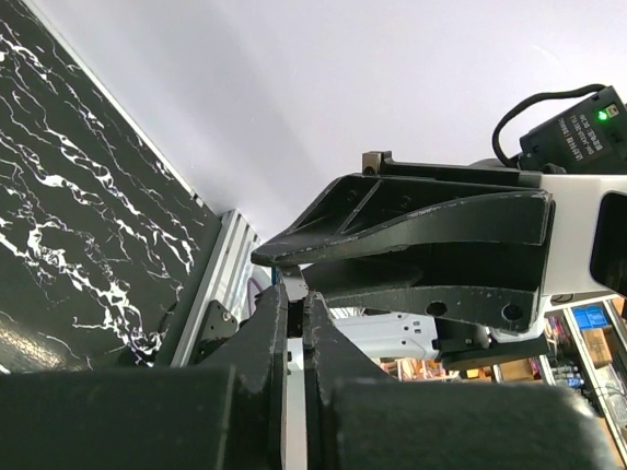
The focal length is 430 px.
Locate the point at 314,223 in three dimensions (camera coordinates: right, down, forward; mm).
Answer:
(0, -5, 196)

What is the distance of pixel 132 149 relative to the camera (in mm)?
632

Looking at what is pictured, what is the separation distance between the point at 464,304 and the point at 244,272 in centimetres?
63.8

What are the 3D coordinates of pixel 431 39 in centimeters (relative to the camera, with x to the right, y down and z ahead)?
(16.2, -26.8, 59.0)

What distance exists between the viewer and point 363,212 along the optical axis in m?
0.20

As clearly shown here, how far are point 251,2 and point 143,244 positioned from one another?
36.2 cm

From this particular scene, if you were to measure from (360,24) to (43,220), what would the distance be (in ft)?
1.54

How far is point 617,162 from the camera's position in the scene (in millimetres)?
226

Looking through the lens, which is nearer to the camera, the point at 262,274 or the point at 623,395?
the point at 262,274

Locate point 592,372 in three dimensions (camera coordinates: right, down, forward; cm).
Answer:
(219.2, 108.0, 335.6)

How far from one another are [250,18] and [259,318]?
579 mm

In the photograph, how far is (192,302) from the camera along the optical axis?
0.66 m

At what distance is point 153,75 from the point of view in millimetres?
648

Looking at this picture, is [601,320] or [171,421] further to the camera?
[601,320]

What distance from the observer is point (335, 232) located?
7.29 inches

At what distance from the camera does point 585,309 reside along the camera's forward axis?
372.5 centimetres

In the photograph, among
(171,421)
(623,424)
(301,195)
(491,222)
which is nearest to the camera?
(171,421)

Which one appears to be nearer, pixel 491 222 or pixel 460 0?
pixel 491 222

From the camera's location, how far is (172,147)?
2.345 ft

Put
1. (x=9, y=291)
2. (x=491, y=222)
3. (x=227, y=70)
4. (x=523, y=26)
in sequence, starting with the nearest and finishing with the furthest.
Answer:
(x=491, y=222), (x=9, y=291), (x=523, y=26), (x=227, y=70)

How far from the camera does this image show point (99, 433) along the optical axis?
0.111 feet

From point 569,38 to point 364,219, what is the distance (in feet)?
1.83
